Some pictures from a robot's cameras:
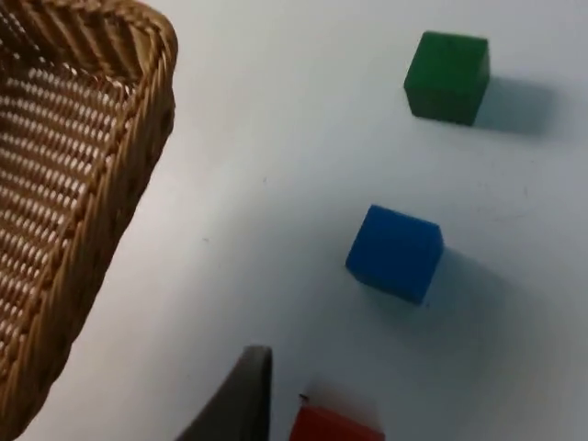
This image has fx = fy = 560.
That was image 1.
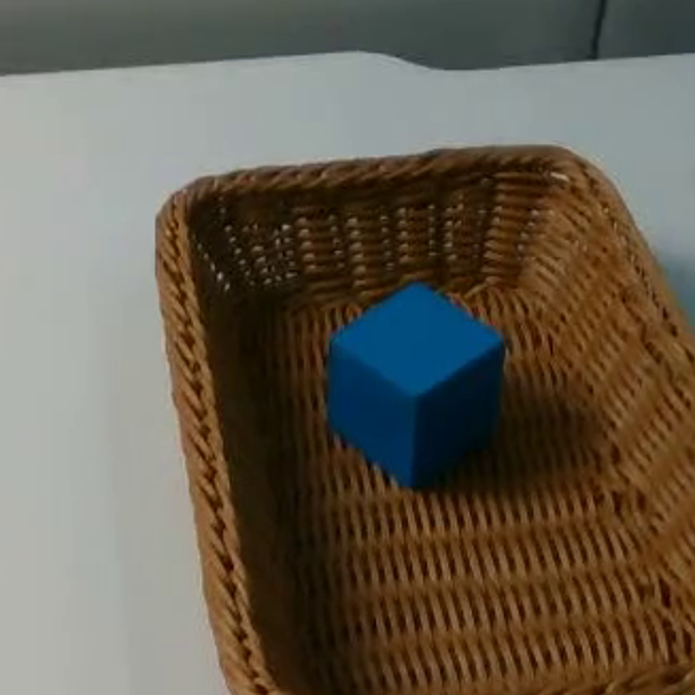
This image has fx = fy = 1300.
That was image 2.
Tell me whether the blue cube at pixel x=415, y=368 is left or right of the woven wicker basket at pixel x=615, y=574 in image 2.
left
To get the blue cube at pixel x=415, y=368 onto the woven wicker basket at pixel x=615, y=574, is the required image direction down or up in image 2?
down
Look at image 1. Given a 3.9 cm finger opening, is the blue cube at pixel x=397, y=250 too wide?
Yes
